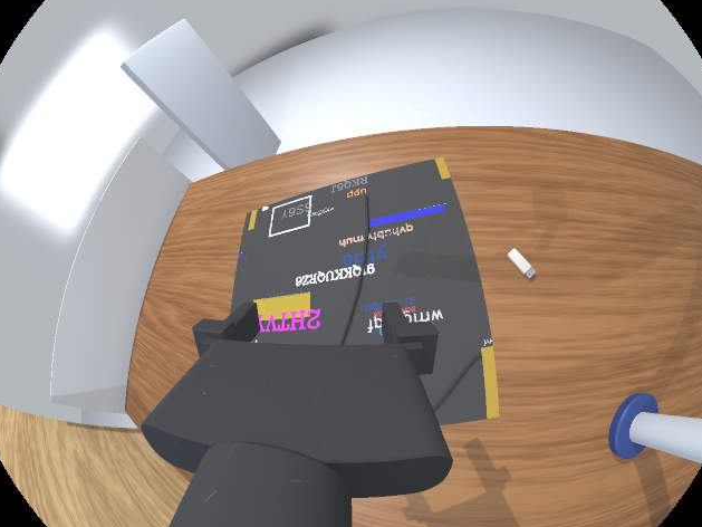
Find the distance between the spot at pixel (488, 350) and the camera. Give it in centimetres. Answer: 25.9 centimetres
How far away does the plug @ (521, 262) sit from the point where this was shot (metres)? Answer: 0.275 metres
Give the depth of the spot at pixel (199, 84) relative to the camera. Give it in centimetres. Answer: 96.4 centimetres
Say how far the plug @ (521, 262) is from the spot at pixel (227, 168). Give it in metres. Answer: 1.502 metres
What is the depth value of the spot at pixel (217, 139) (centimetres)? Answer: 116.9 centimetres
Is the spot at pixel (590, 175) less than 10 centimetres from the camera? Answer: nope
